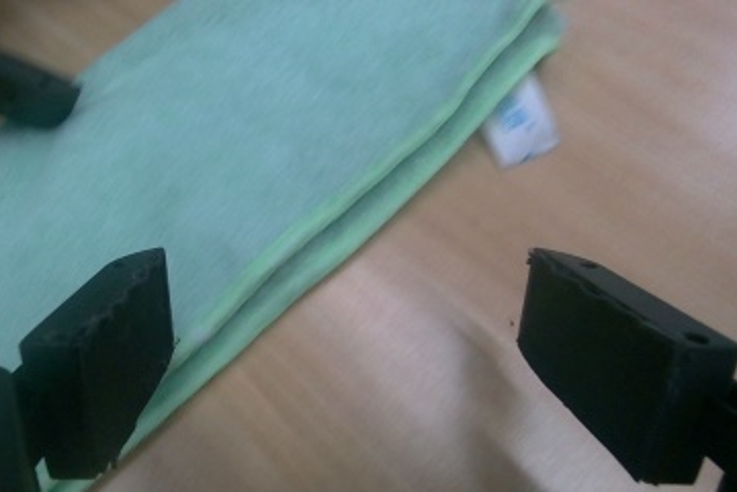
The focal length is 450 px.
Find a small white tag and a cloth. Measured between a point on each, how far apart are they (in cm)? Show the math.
Small white tag: at (518, 130), depth ~ 14.3 cm
Cloth: at (273, 117), depth ~ 14.9 cm
Difference in the image plane ~ 8.0 cm
Depth difference = 14.9 - 14.3 = 0.6 cm
Total distance = sqrt(difference in the image plane**2 + depth difference**2) = sqrt(8.0**2 + 0.6**2) = 8.0 cm
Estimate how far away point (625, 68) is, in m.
0.157
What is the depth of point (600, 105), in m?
0.150
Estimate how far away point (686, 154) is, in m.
0.138
